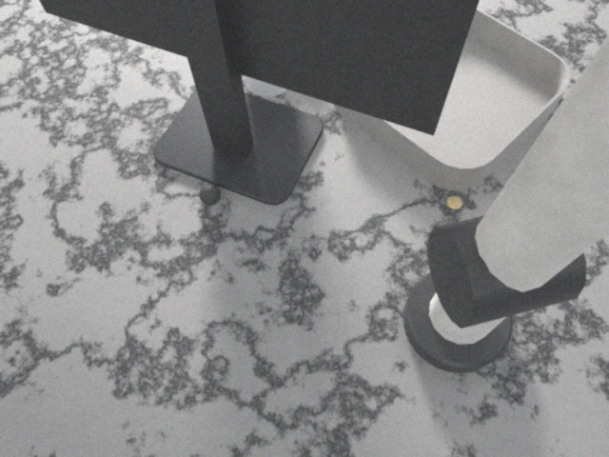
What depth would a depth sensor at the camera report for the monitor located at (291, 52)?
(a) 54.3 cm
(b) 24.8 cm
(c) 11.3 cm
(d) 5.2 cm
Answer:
(a) 54.3 cm
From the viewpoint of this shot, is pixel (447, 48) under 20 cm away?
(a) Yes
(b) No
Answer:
(b) No
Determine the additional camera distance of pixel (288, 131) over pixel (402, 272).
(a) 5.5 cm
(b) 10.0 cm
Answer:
(b) 10.0 cm
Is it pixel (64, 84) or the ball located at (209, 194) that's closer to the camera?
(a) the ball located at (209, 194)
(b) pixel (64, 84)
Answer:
(a) the ball located at (209, 194)
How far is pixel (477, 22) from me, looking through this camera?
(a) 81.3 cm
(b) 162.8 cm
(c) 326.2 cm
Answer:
(a) 81.3 cm
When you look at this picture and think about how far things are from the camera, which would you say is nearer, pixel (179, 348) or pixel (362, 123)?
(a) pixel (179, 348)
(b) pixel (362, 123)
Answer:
(a) pixel (179, 348)
